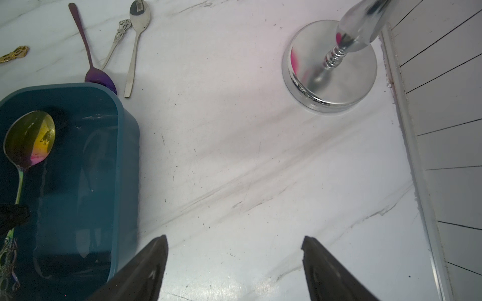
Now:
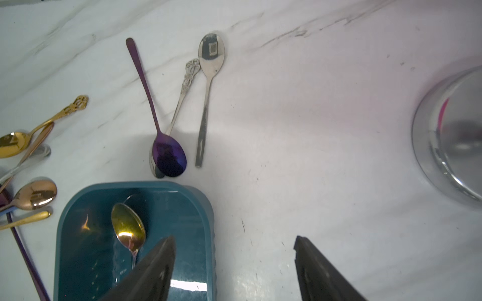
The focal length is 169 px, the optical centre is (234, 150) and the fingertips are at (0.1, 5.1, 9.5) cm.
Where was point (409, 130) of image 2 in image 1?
[280, 66]
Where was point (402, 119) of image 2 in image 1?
[275, 59]
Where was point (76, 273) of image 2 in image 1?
out of view
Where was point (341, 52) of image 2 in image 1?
[236, 17]
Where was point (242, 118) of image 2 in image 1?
[164, 61]
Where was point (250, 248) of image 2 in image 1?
[168, 156]
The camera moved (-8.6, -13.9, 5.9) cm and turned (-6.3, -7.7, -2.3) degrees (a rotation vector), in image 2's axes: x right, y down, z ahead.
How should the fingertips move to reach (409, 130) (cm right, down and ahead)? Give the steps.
In image 1: (280, 66)
Lens distortion: small
Corrected for the turn = (280, 66) rotated by (6.3, 7.7, 2.3) degrees = (314, 39)
Parallax in x = 314 - 409 = -95 px
Pixels from centre = 314 - 234 = 80 px
Depth = (focal length * move right - pixels from centre * move ahead) / parallax = (169 * (-8.6) - 80 * 5.9) / (-95) = (-1453.4 - 472) / (-95) = -1925.4 / (-95) = 20.3 cm
Right of the camera ≈ 21.2 cm
Down from the camera ≈ -2.3 cm
Offset = (right, down, depth) - fingertips = (21.2, -2.3, 20.3) - (0.1, 5.1, 9.5) = (21.1, -7.4, 10.8) cm
Is that point where the fingertips would close? no
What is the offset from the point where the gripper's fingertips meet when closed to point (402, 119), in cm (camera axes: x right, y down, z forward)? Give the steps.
In image 1: (275, 59)
Lens distortion: small
Corrected for the turn = (275, 59) rotated by (6.3, 7.7, 2.3) degrees = (309, 31)
Parallax in x = 309 - 402 = -93 px
Pixels from centre = 309 - 234 = 75 px
Depth = (focal length * move right - pixels from centre * move ahead) / parallax = (169 * (-8.6) - 75 * 5.9) / (-93) = (-1453.4 - 442.5) / (-93) = -1895.9 / (-93) = 20.4 cm
Right of the camera ≈ 20.4 cm
Down from the camera ≈ -3.5 cm
Offset = (right, down, depth) - fingertips = (20.4, -3.5, 20.4) - (0.1, 5.1, 9.5) = (20.3, -8.6, 10.9) cm
Is that point where the fingertips would close? no
